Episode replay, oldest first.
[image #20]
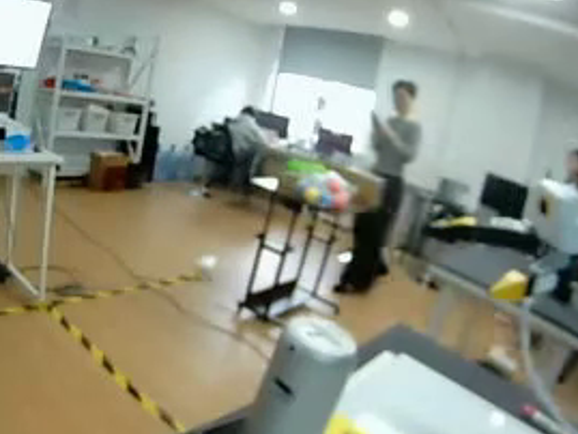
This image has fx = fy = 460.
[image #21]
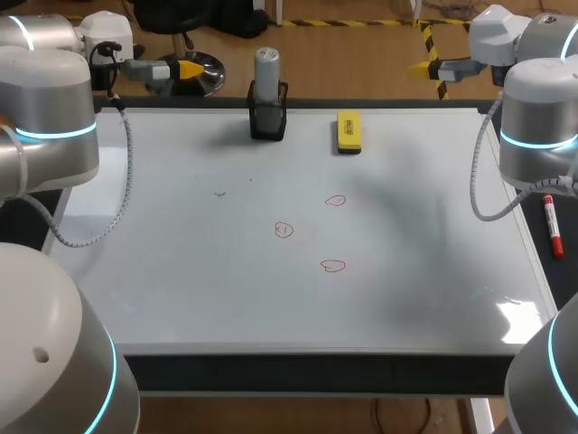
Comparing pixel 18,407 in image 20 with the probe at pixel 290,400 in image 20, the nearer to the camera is the probe at pixel 290,400 in image 20.
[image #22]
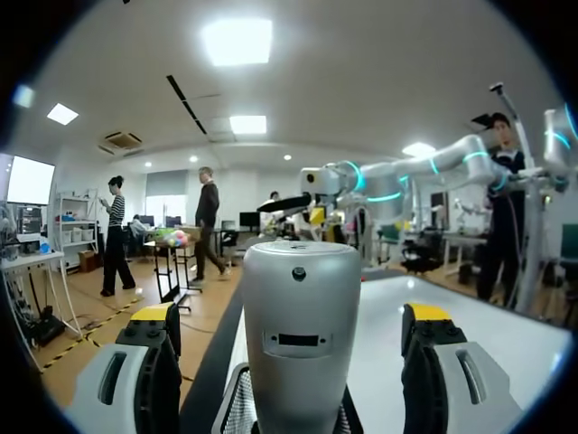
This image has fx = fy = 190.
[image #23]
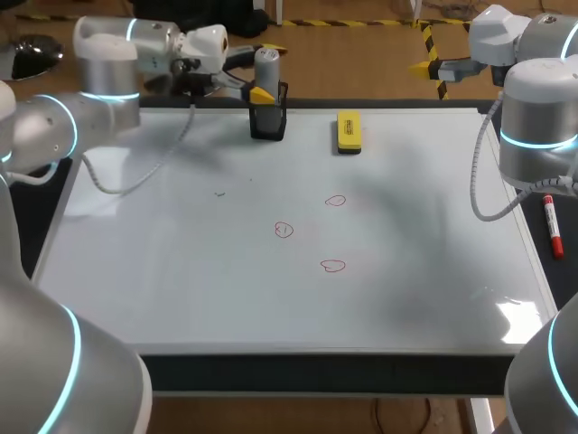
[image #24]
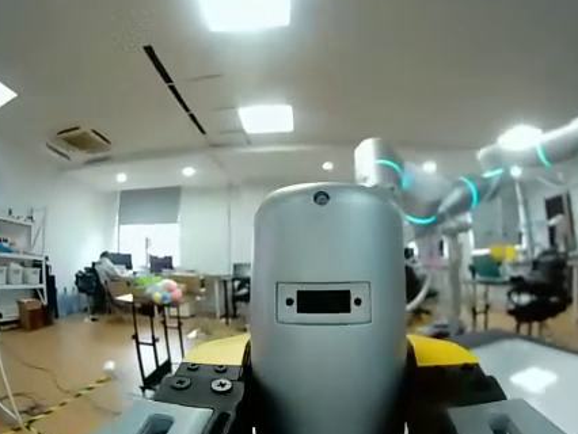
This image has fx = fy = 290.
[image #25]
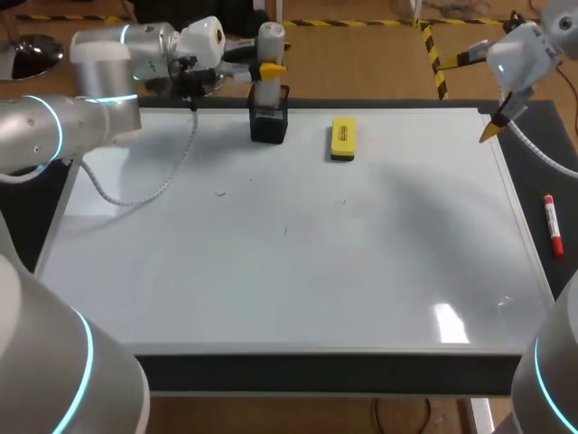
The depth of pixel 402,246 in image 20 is 5.04m.
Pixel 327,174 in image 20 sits 2.39m from the camera.
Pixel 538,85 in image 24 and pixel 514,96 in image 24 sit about 0.37m from each other.
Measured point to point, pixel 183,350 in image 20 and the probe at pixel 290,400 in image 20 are 1.87m apart.
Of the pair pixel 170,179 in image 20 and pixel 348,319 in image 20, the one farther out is pixel 170,179 in image 20.
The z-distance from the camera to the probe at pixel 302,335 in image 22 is 0.06m.
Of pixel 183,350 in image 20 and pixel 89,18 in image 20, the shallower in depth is pixel 183,350 in image 20.
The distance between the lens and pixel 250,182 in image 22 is 4.96m.
